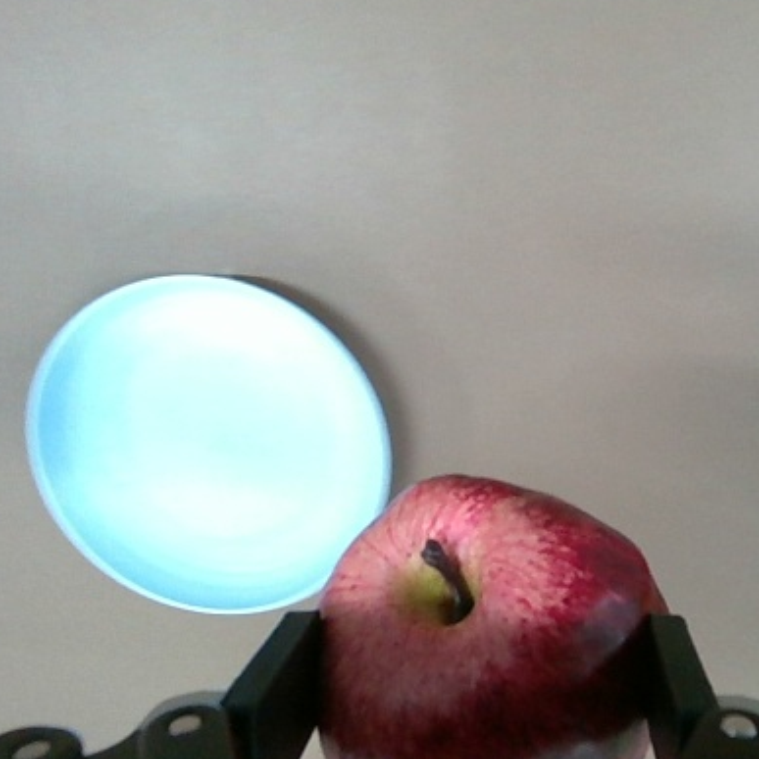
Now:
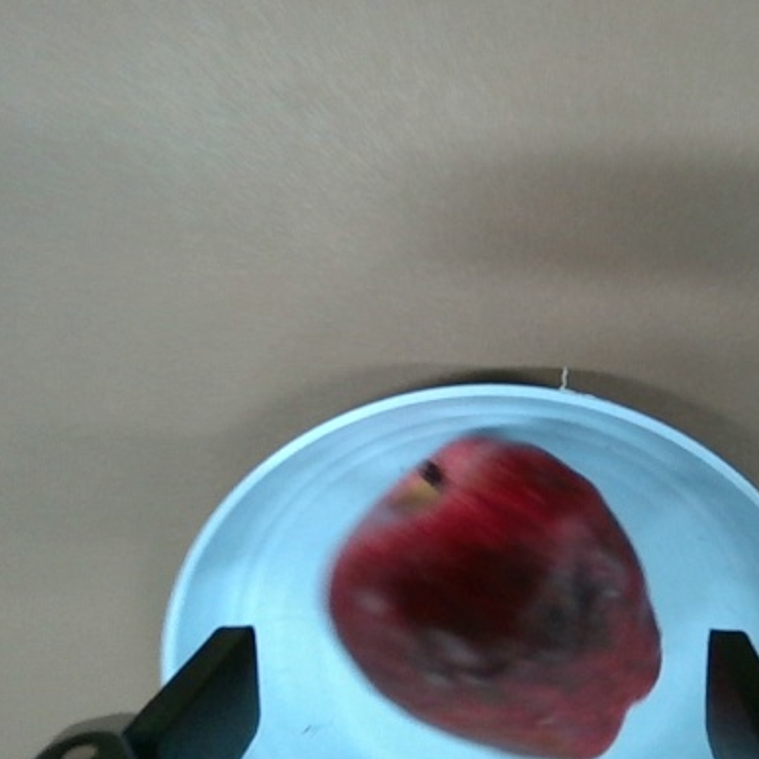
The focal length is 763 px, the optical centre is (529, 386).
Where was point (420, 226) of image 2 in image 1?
[166, 199]
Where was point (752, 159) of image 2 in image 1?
[332, 167]
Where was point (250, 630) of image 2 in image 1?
on the gripper
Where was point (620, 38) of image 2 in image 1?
[260, 105]
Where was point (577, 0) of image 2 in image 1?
[237, 87]
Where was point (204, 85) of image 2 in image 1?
[54, 125]
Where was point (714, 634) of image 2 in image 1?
on the gripper
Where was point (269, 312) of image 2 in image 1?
[90, 243]
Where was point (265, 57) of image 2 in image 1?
[84, 112]
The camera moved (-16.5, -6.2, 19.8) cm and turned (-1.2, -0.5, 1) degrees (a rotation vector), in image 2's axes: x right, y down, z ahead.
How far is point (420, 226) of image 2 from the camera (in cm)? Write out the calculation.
In image 1: (166, 199)
Lens distortion: small
With the camera's turn undone = (166, 199) rotated by (1.2, 0.5, -1) degrees = (169, 189)
Disparity in x = 169 - 420 = -251 px
Pixels from centre = 169 - 529 = -360 px
Depth = (focal length * move right - pixels from centre * move ahead) / disparity = (763 * (-16.5) - (-360) * 19.8) / (-251) = (-12589.5 - (-7128)) / (-251) = -5461.5 / (-251) = 21.8 cm
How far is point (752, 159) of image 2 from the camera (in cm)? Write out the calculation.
In image 1: (332, 167)
Lens distortion: small
With the camera's turn undone = (332, 167) rotated by (1.2, 0.5, -1) degrees = (334, 154)
Disparity in x = 334 - 752 = -418 px
Pixels from centre = 334 - 529 = -195 px
Depth = (focal length * move right - pixels from centre * move ahead) / disparity = (763 * (-16.5) - (-195) * 19.8) / (-418) = (-12589.5 - (-3861)) / (-418) = -8728.5 / (-418) = 20.9 cm
